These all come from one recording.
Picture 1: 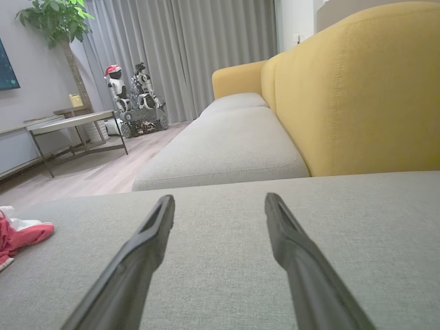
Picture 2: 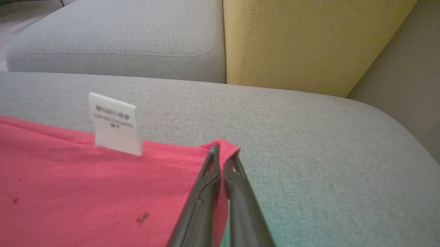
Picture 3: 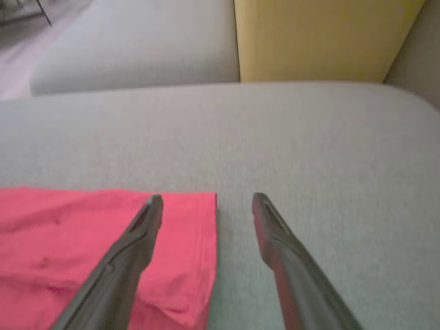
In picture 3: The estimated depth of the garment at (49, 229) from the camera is 0.21 m.
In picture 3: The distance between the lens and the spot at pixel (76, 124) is 0.34 m.
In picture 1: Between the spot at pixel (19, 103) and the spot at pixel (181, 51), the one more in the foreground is the spot at pixel (19, 103).
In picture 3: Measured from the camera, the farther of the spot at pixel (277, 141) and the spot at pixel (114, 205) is the spot at pixel (277, 141).
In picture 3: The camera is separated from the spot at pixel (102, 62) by 0.55 m.
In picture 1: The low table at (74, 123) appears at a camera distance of 1.97 m.
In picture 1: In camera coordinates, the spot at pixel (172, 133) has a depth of 3.10 m.
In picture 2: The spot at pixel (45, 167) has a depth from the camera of 0.13 m.
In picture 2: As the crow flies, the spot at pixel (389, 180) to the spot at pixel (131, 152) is 0.26 m.
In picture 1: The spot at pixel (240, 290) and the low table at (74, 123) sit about 2.23 m from each other.
